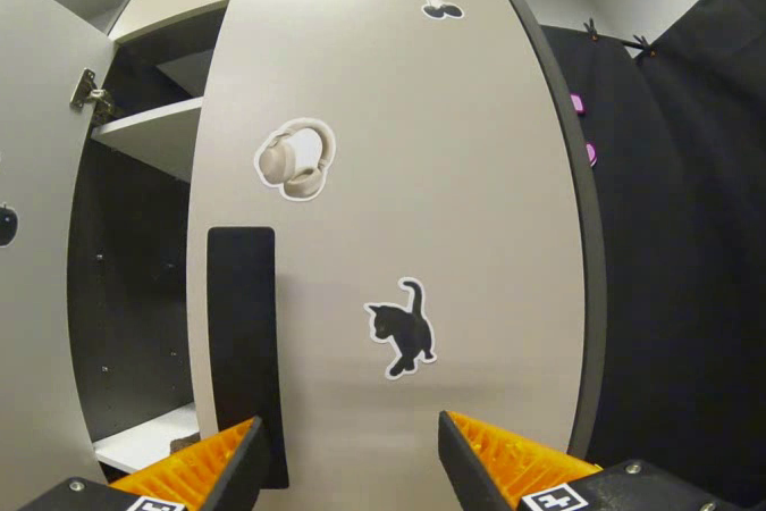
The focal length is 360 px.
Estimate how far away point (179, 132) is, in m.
0.389
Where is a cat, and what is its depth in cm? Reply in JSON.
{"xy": [400, 325], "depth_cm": 21.1}
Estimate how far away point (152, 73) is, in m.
0.432
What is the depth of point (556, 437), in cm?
18.5
